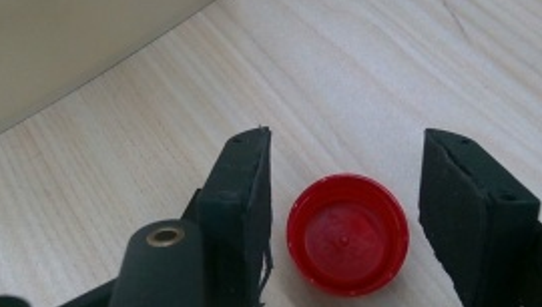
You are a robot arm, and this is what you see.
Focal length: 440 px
The distance between the lens and pixel (133,177) is 6 in.
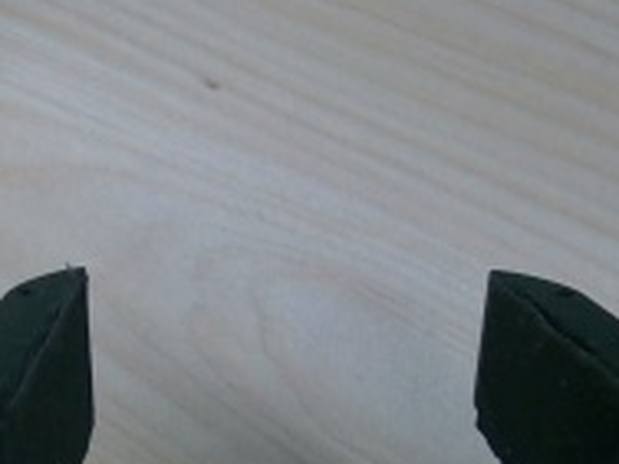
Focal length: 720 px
The distance between the lens and pixel (120,452) is 5 in.
